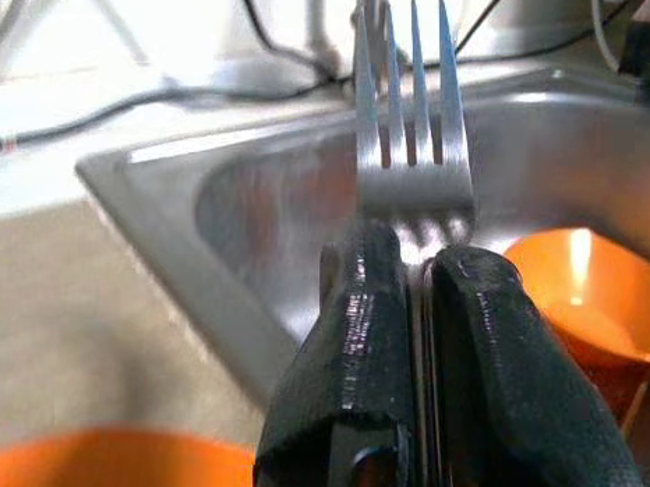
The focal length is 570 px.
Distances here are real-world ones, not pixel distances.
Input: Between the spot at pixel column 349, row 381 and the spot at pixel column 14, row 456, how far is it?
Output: 15 cm
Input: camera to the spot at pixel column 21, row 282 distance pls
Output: 28 cm
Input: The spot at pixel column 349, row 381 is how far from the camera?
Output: 6 cm
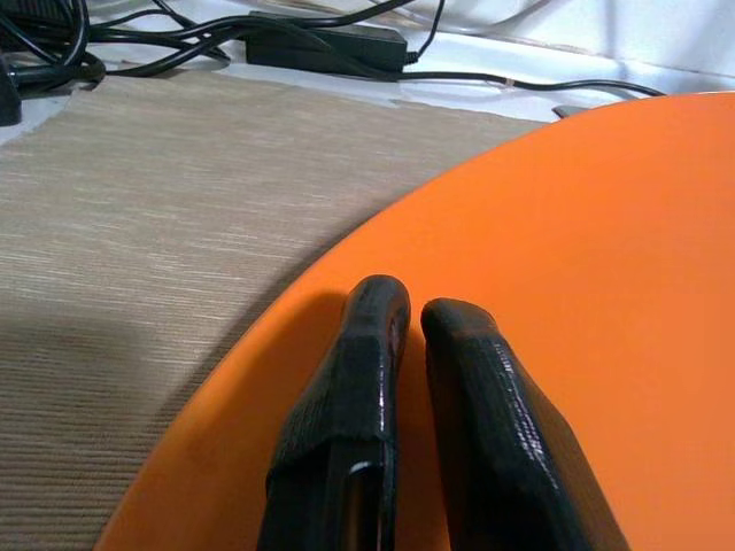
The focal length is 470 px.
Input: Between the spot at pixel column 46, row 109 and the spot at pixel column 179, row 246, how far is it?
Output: 16 cm
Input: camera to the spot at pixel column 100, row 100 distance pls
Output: 28 cm
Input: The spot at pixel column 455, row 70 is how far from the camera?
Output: 45 cm
